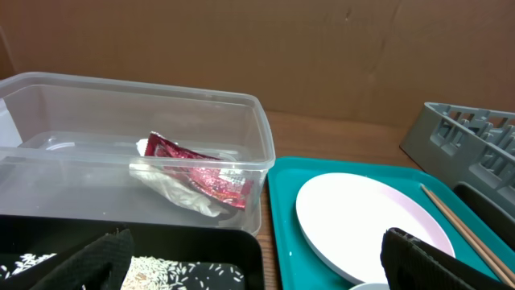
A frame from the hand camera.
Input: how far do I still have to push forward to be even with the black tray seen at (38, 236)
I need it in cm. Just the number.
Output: 10.3
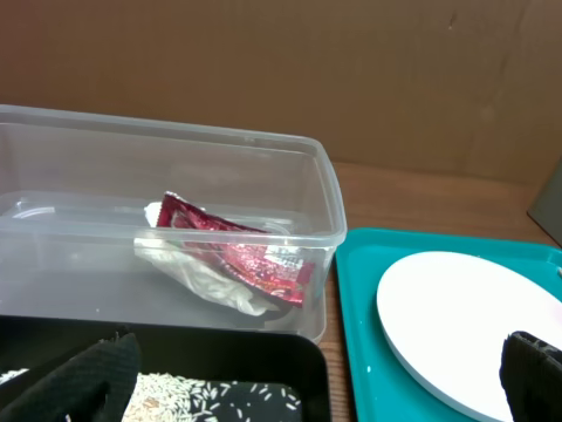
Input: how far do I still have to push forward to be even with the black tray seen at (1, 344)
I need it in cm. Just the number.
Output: 10.3
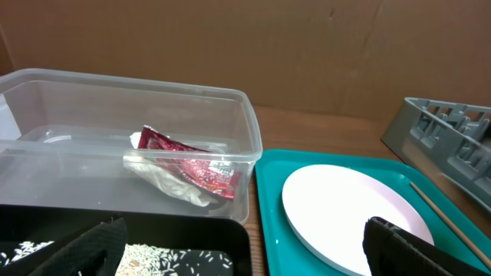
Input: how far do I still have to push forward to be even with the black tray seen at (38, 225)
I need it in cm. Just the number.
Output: 10.4
